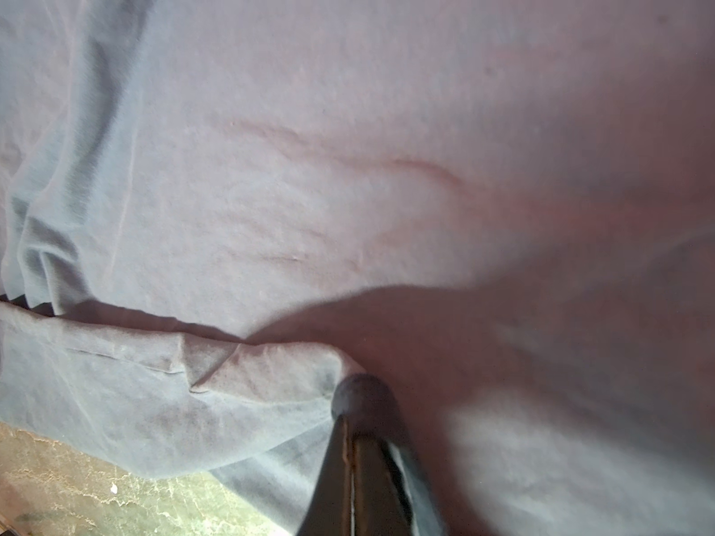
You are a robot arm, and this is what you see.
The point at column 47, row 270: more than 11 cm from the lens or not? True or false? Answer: True.
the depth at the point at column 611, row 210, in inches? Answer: The point at column 611, row 210 sits about 3.7 in away.
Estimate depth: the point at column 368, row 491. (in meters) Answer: 0.065 m, roughly.
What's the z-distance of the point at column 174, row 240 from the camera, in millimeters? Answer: Its depth is about 165 mm.
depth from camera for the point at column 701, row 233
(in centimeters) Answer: Maybe 8.7 cm.
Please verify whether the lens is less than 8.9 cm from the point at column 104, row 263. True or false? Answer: False.
